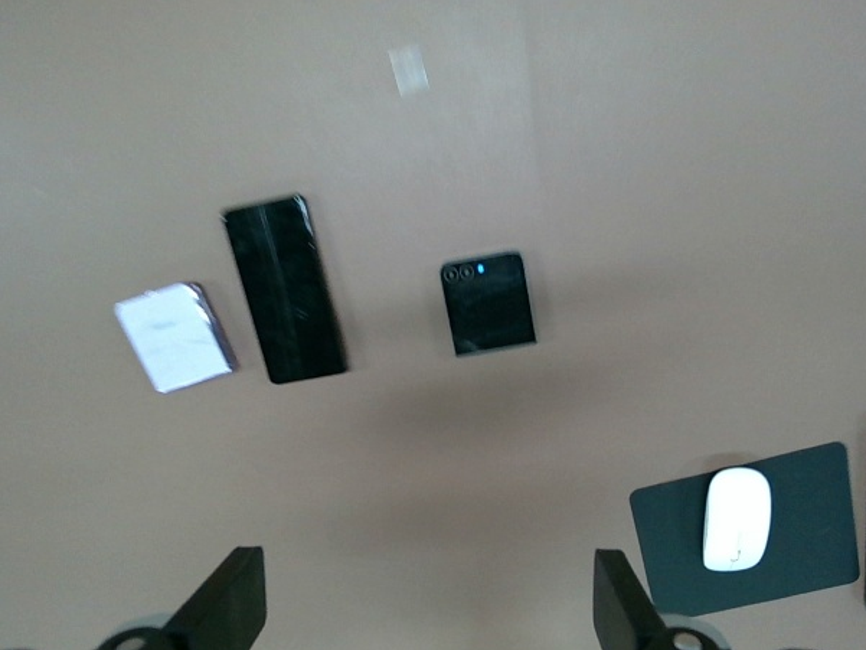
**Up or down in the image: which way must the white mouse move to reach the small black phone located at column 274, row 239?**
Up.

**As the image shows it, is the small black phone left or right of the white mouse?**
Left.

